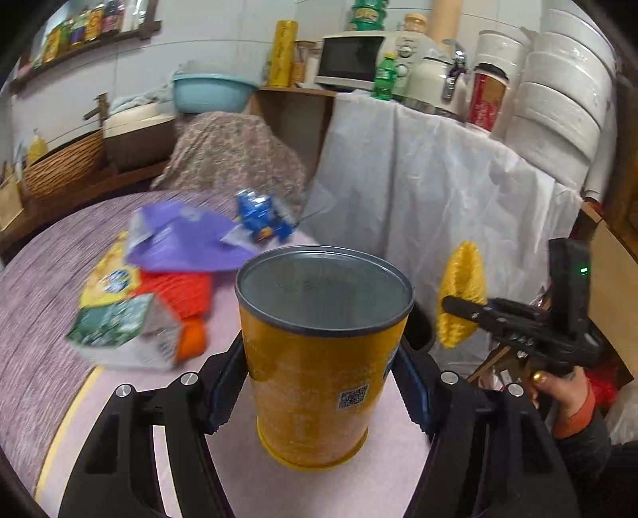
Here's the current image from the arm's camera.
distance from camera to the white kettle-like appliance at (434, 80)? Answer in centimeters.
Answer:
41.4
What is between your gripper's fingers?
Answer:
A yellow canister with a grey lid is between your gripper's fingers.
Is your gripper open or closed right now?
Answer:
Your gripper is open, with its two black fingers spread apart.
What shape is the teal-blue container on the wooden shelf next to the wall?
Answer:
A round basin
